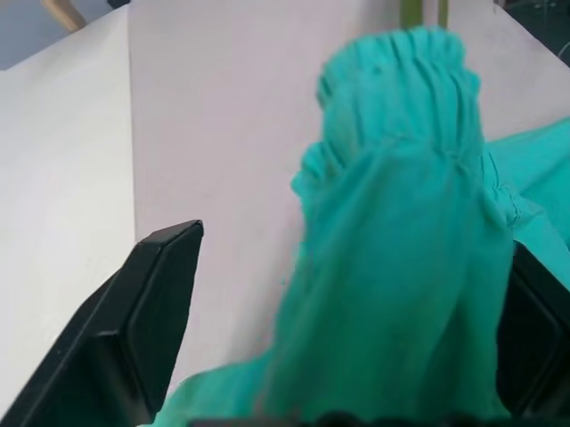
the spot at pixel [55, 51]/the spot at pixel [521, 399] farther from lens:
The spot at pixel [55, 51]
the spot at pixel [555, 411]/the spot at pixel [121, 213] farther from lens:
The spot at pixel [121, 213]
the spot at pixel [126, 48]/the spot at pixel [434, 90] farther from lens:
The spot at pixel [126, 48]
